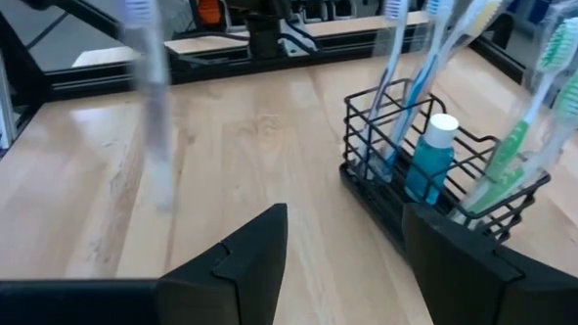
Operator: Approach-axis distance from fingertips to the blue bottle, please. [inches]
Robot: 5.9 inches
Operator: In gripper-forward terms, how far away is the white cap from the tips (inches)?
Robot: 5.6 inches
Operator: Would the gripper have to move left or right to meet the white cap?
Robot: right
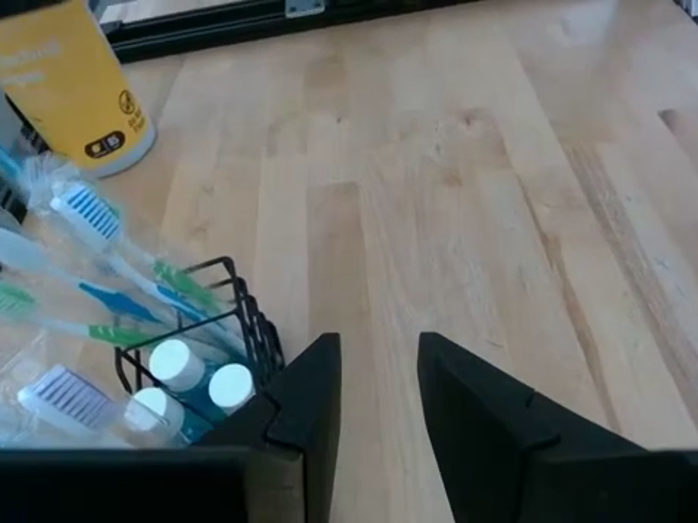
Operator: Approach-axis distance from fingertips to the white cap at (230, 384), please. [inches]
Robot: 4.0 inches
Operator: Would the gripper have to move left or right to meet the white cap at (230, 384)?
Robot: left
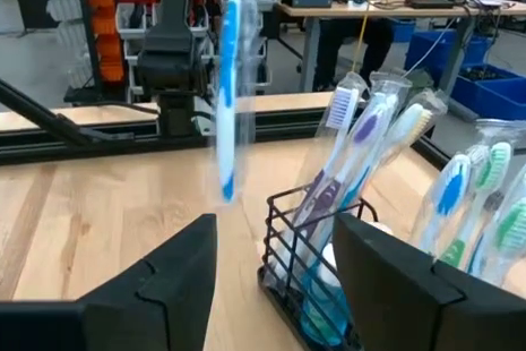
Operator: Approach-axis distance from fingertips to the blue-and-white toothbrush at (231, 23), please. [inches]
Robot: 5.0 inches
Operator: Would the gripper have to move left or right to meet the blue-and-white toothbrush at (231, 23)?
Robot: left
